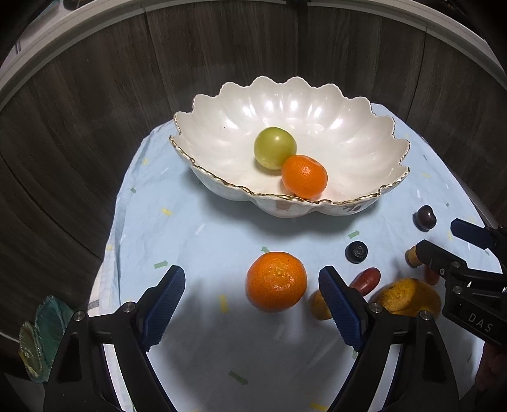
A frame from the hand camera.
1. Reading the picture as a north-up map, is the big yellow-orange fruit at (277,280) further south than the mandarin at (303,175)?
Yes.
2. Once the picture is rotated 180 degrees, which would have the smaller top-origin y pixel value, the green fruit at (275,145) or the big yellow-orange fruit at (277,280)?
The big yellow-orange fruit.
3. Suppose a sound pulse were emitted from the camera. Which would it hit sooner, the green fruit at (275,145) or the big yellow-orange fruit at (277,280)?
The big yellow-orange fruit.
